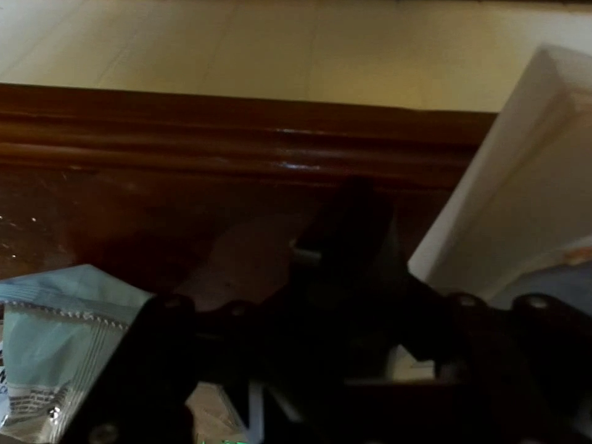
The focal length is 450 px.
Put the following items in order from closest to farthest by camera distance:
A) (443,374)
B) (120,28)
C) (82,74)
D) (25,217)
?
(443,374) < (25,217) < (82,74) < (120,28)

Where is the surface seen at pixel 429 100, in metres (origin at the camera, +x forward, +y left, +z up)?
(0.359, -0.103, 0.094)

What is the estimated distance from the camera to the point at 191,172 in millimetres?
178

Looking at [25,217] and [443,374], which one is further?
[25,217]

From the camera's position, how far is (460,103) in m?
0.358

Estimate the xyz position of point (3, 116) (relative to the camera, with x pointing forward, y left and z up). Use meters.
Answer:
(0.179, 0.120, 0.044)

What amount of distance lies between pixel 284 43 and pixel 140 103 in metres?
0.263

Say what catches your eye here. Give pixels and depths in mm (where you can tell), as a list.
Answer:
- black remote (354, 227)
- snack bag (67, 345): 180 mm
- wooden counter (55, 210): 196 mm

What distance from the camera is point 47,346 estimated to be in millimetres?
178

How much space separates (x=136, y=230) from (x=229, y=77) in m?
0.209

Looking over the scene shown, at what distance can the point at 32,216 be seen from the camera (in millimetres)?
200

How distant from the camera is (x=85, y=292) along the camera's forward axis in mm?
191

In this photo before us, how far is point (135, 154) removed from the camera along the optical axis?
176 millimetres

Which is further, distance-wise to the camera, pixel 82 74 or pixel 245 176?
pixel 82 74

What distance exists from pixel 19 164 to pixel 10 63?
0.259 metres

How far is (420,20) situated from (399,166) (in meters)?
0.345

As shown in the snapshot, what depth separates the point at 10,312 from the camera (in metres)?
0.177

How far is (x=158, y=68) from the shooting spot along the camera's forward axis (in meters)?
0.377
